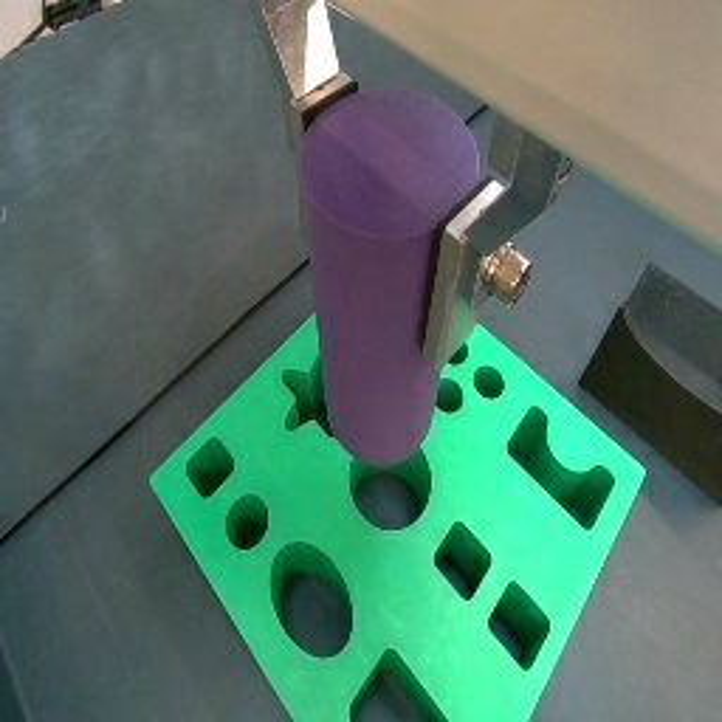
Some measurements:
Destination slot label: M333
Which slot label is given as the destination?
The destination slot label is M333.
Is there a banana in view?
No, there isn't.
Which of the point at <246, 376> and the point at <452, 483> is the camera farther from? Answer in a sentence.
In this photo, of the point at <246, 376> and the point at <452, 483>, the more distant one is the point at <246, 376>.
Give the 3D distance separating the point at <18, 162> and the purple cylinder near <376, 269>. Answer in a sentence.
distance from the point at <18, 162> to the purple cylinder near <376, 269> is roughly 31.0 centimetres
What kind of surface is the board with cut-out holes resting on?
A flat, dark grey surface.
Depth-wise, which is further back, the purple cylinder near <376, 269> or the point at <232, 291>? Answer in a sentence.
For the purple cylinder near <376, 269> versus the point at <232, 291>, the deeper object is the point at <232, 291>.
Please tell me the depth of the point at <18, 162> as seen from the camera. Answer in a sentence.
The range from the camera to the point at <18, 162> is 29.8 centimetres.
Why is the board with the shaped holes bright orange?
The board with the shaped holes is actually green, not orange.
